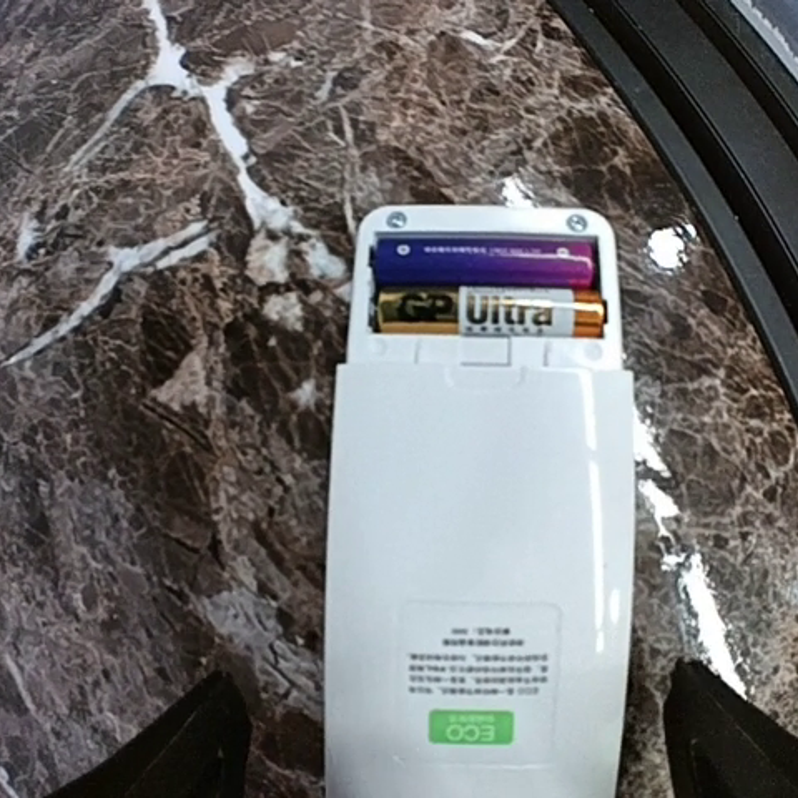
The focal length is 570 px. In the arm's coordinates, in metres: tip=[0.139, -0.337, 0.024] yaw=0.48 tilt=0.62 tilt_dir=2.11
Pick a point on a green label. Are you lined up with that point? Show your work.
Green label: at (453, 727)
Spot straight below the gripper: (459, 703)
Gap right in the picture ≈ 0.000 m
Gap up in the picture ≈ -0.003 m
Picture right, in the arm's axes = (cos(yaw), sin(yaw)) = (cos(0.48), sin(0.48)) = (0.887, 0.462)
Picture up, in the arm's axes = (-sin(yaw), cos(yaw)) = (-0.462, 0.887)
Move = gap right · picture right + gap up · picture up = 0.000 · (0.887, 0.462) + (-0.003) · (-0.462, 0.887) = (0.001, -0.003) m
Goal = tip + move = (0.139, -0.337) + (0.001, -0.003) = (0.140, -0.340) m
Distance to move = √(0.001² + (-0.003)²) = 0.003 m
Lined up (within 0.02 m)? 0.003 < 0.02, so yes
